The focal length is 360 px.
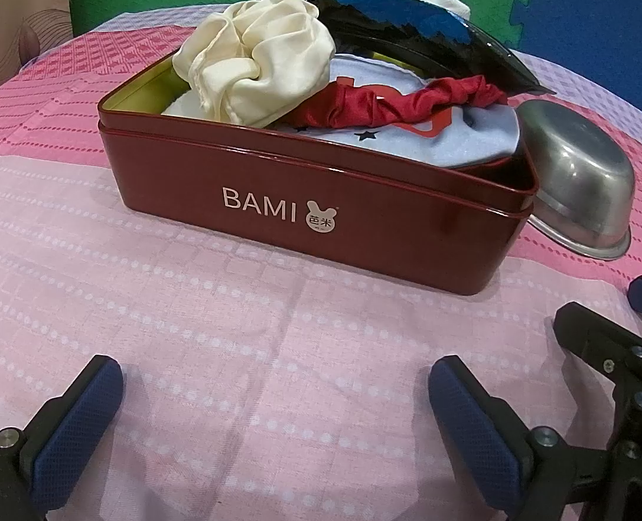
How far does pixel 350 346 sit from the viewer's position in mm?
120

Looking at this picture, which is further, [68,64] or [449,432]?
[68,64]

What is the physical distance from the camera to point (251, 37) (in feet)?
0.401

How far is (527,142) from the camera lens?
0.551 ft

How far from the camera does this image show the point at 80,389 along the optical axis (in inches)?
2.97

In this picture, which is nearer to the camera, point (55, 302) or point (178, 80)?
point (55, 302)

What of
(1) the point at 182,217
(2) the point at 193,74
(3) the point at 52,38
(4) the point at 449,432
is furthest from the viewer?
(3) the point at 52,38

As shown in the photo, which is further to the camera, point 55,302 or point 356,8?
point 356,8

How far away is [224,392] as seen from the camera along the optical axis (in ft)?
0.341

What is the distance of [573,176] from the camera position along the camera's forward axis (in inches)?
5.89

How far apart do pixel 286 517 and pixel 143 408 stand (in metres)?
0.055

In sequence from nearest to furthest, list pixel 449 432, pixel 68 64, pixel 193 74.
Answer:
pixel 449 432 < pixel 193 74 < pixel 68 64

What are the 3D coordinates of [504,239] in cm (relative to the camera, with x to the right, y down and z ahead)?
(6.3, -0.7, 11.3)

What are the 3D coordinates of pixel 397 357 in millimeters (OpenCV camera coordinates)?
(26, 33, 118)

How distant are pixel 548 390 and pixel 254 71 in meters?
0.163

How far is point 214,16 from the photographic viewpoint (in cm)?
12.2

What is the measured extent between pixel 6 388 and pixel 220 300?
9.0 cm

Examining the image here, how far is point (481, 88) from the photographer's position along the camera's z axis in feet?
0.434

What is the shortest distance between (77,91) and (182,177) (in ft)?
0.702

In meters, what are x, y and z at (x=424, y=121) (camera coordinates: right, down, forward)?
(0.042, -0.054, 0.131)

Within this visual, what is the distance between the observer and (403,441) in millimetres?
100

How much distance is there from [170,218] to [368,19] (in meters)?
0.130

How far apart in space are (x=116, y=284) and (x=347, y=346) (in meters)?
0.089
